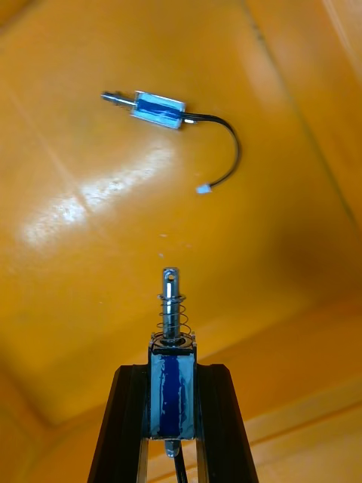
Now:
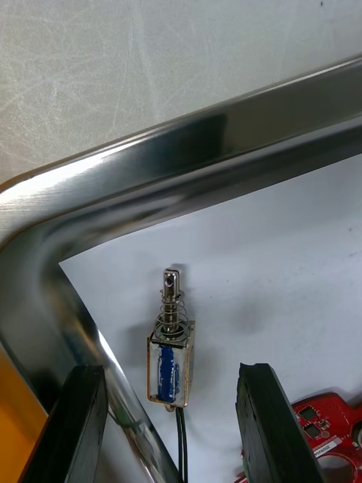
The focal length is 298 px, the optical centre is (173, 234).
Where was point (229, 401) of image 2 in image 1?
out of view
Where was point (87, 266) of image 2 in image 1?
out of view
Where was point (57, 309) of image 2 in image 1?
out of view
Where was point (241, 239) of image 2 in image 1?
out of view
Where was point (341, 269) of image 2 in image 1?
out of view
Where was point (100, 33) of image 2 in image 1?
out of view
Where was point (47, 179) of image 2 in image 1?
out of view
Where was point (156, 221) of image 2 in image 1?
out of view
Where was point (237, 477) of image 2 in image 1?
out of view
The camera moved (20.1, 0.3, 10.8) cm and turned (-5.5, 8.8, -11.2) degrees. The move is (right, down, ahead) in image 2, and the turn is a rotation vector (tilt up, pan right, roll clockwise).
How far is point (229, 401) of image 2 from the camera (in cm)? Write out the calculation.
Same point in image 1: out of view, so can't triangulate
Depth ~ 12.8 cm
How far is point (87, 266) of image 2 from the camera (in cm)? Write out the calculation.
Same point in image 1: out of view, so can't triangulate
Depth ~ 10.9 cm
